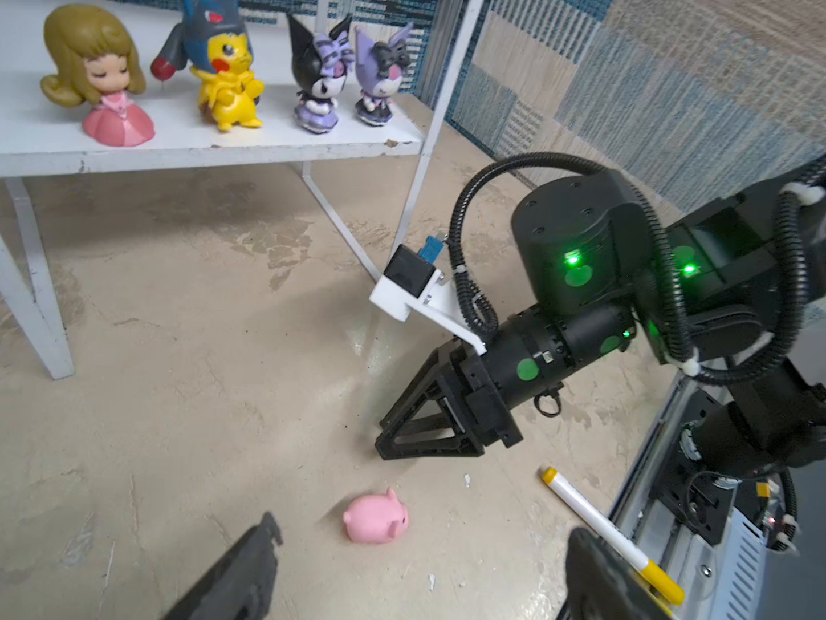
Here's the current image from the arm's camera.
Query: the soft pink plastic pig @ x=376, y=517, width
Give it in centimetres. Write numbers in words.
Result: Four centimetres
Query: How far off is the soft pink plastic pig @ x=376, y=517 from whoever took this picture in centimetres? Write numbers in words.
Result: Twenty-seven centimetres
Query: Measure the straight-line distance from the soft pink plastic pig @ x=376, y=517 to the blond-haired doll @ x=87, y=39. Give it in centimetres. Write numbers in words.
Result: Twenty-nine centimetres
